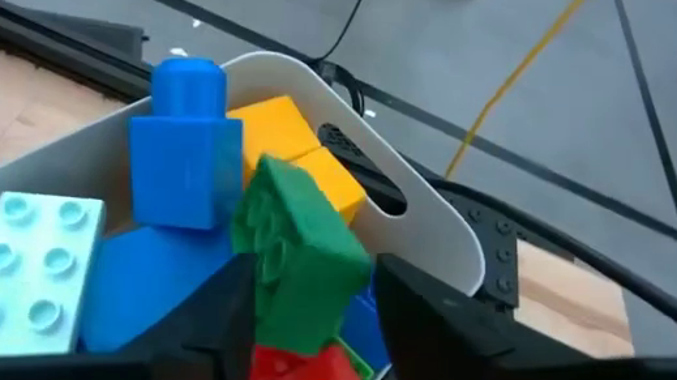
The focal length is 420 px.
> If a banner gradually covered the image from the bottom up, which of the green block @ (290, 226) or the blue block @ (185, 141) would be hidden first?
the green block
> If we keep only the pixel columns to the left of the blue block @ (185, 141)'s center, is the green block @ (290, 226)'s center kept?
no
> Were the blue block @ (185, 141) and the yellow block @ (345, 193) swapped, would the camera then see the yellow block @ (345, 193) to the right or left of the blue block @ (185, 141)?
left
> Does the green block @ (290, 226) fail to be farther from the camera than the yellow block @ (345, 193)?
yes
